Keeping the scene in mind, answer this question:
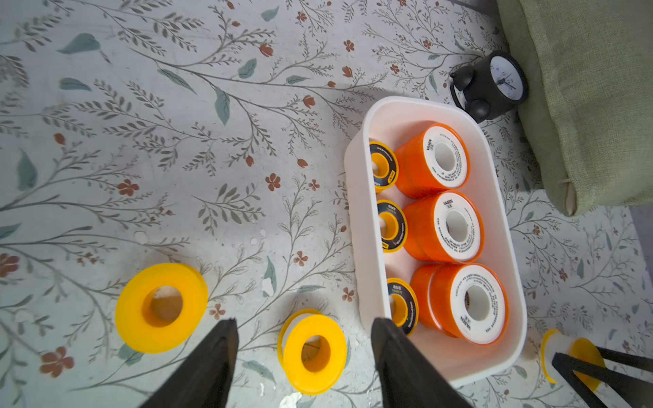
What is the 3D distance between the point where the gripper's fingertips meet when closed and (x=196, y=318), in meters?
0.123

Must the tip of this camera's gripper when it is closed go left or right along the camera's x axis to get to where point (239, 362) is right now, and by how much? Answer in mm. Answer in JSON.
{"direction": "left", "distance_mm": 22}

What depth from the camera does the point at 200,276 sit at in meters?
0.194

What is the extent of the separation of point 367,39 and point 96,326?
0.408 m

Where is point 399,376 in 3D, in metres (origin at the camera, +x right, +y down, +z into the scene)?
(0.029, 0.053, 0.075)

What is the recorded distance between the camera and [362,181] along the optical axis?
0.214 meters

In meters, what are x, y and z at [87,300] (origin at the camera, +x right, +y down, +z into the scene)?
(-0.171, 0.070, 0.174)

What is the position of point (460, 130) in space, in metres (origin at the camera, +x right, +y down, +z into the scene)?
(0.174, -0.077, 0.264)

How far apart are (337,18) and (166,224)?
12.31 inches

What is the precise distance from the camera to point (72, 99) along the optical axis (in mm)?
195

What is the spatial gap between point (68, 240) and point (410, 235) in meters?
0.310

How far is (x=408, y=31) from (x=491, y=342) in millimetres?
385

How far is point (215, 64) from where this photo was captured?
0.788 ft

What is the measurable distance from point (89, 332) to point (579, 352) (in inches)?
18.78

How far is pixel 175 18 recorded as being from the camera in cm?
23.7

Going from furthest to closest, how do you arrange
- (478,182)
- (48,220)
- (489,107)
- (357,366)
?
(489,107) → (478,182) → (357,366) → (48,220)

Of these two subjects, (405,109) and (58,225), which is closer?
(58,225)

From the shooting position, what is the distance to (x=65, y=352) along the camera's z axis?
0.165 meters

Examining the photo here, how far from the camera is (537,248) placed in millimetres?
333

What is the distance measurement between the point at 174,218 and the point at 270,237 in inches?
3.35

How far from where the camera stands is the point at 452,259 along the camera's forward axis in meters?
0.228

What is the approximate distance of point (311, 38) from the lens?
284mm

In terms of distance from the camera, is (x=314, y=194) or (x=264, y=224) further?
(x=314, y=194)

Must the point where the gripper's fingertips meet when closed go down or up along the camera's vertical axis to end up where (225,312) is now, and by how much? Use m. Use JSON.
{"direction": "down", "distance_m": 0.041}

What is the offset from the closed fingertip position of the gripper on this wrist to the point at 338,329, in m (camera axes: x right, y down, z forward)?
(0.024, 0.058, 0.111)

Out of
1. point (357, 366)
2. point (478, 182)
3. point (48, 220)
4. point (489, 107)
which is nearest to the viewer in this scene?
point (48, 220)
